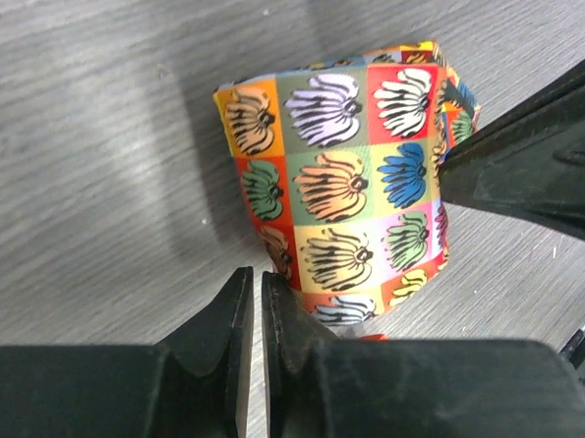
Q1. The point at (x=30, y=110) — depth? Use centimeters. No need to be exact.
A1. 11 centimeters.

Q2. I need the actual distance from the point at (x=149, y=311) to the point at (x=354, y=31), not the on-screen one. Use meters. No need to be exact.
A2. 0.14 meters.

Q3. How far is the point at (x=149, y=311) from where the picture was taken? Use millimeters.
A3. 144 millimeters.

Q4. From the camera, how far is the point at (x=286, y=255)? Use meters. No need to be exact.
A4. 0.12 meters.

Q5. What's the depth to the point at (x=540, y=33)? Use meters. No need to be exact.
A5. 0.26 meters.

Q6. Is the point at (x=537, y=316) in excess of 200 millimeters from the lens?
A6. Yes.

